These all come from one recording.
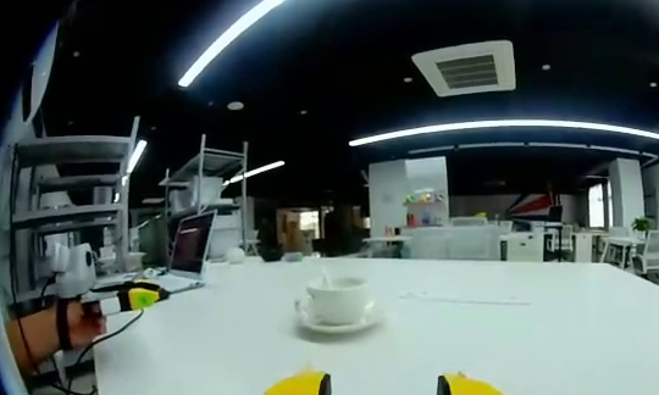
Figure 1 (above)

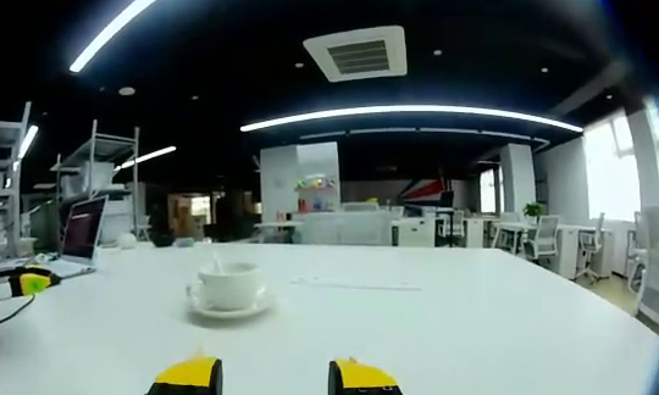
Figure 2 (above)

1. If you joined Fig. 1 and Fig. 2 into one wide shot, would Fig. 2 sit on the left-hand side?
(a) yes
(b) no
b
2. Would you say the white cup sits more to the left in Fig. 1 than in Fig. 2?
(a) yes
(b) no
b
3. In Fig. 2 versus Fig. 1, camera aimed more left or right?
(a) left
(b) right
b
